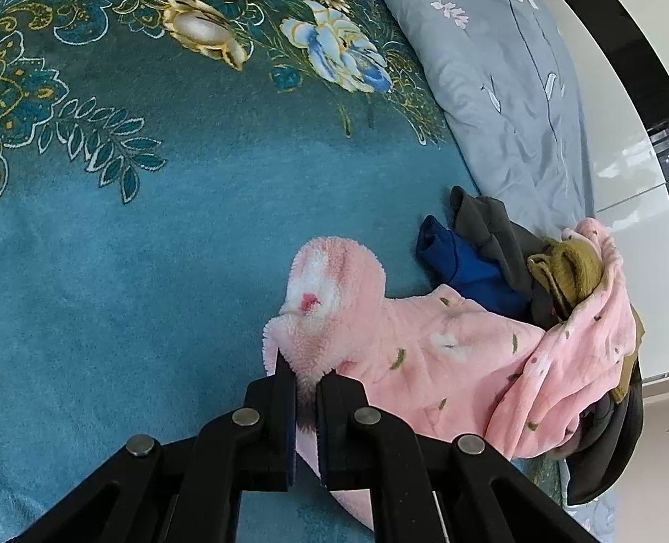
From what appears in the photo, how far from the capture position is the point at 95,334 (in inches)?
6.06

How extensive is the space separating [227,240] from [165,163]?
7.3cm

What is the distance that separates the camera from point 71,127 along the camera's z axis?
0.164 metres

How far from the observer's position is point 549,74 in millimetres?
590

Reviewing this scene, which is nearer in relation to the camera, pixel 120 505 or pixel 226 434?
pixel 120 505

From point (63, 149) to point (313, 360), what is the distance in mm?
208

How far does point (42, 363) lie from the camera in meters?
0.128

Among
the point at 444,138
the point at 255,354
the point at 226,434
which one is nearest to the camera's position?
the point at 226,434

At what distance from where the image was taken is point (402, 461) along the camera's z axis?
0.215ft

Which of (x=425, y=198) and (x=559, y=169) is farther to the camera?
(x=559, y=169)

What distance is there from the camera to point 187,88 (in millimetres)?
235

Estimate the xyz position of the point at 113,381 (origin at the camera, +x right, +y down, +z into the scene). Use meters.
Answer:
(-0.122, 0.064, 0.154)

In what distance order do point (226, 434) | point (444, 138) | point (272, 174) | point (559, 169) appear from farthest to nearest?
1. point (559, 169)
2. point (444, 138)
3. point (272, 174)
4. point (226, 434)

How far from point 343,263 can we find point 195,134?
181mm

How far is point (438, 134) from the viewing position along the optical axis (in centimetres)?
50.4

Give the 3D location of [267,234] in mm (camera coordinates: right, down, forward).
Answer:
(-50, -28, 250)

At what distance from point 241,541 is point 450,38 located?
2.565 feet

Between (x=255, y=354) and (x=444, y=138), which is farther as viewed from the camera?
(x=444, y=138)

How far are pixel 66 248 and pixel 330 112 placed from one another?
0.965 feet

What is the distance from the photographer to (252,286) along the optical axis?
23.0 cm

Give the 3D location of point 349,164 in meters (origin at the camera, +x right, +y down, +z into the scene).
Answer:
(0.017, -0.109, 0.335)

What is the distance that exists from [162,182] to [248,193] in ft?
0.222

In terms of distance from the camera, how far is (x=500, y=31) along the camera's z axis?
0.547m
